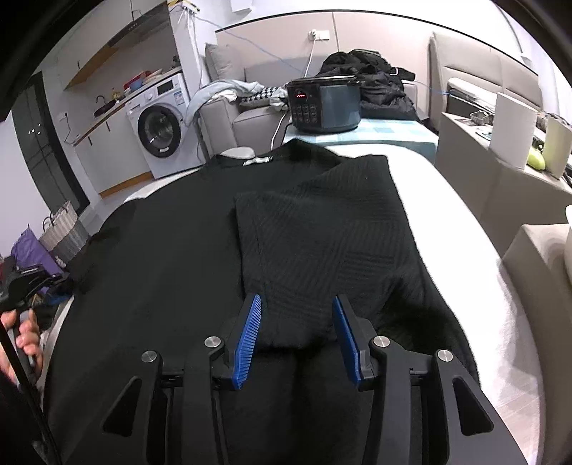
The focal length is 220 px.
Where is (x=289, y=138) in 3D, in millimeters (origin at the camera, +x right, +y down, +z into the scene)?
(-19, -433, 821)

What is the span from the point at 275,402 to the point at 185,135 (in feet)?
7.110

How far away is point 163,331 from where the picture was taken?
0.195 m

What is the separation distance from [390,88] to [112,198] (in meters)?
3.261

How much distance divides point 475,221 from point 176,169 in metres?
2.387

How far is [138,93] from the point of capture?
52.69 inches

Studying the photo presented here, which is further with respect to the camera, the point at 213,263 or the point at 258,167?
the point at 258,167

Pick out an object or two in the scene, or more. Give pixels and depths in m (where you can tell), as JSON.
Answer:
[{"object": "white table", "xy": [475, 258], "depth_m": 0.191}, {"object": "black cooker", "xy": [321, 104], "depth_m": 0.695}, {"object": "paper roll", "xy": [513, 129]}, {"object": "dark jacket", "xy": [371, 78], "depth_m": 0.899}, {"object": "black knit sweater", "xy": [171, 229]}, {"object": "washing machine", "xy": [161, 129], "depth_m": 1.627}]

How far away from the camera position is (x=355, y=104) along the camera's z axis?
0.751m

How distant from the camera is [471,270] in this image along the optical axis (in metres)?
0.182

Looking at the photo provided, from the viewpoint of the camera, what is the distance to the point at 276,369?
15.9 cm

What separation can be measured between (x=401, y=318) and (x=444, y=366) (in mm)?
110

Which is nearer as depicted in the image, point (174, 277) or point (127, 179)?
point (174, 277)

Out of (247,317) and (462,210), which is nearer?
(247,317)

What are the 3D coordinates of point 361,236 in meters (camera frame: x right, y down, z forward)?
(0.074, -0.009, 0.232)

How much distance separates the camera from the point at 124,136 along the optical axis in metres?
1.713

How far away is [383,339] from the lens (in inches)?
3.00

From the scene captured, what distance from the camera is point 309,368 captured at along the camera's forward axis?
0.510ft
